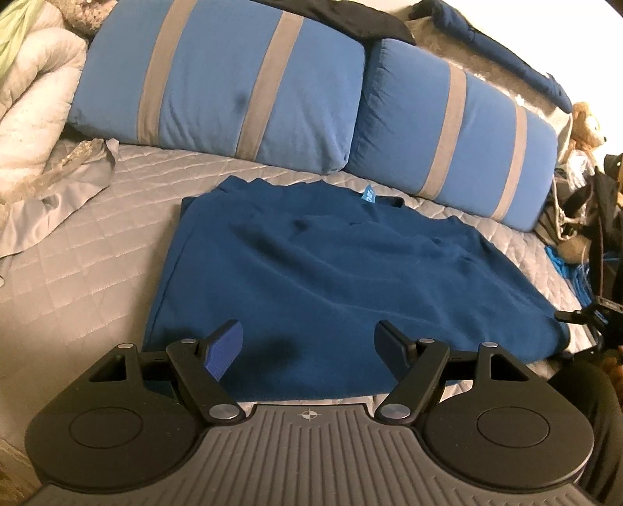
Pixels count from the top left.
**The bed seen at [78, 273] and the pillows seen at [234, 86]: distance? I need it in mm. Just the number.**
385

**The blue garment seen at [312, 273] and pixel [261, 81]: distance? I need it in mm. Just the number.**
362

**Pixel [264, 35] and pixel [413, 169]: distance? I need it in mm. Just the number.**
393

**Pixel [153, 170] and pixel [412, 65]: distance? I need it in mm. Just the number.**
532

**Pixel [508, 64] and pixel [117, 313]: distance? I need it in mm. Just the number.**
902

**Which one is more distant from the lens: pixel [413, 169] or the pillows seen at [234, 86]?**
pixel [413, 169]

